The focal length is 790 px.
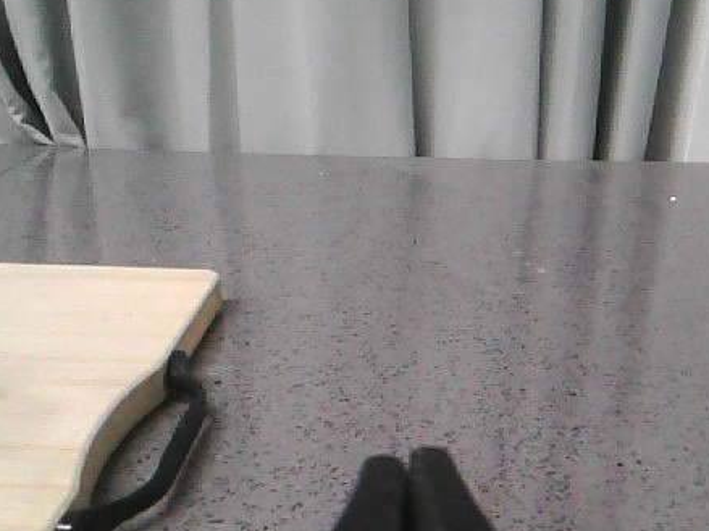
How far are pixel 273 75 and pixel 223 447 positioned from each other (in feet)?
1.611

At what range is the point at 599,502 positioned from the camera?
0.842 feet

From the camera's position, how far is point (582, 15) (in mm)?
663

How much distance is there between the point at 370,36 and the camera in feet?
2.231

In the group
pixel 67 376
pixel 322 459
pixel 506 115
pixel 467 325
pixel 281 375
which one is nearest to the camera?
pixel 322 459

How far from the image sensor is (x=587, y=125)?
69.9 centimetres

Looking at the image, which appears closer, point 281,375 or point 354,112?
point 281,375

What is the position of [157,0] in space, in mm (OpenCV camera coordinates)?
(-167, -226, 707)

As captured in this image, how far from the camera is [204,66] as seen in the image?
28.34 inches

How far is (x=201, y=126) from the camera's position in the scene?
0.737 meters

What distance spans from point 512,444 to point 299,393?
0.296ft

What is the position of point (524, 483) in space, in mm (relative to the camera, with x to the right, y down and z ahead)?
(58, 75, 267)

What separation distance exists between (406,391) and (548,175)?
382 mm

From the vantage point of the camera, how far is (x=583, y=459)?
0.916 feet

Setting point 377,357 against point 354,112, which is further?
point 354,112

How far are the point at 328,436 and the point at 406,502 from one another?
20.3 cm

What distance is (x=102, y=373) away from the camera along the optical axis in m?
0.306

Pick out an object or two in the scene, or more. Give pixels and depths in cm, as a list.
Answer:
- black strap (180,449): 26.8 cm
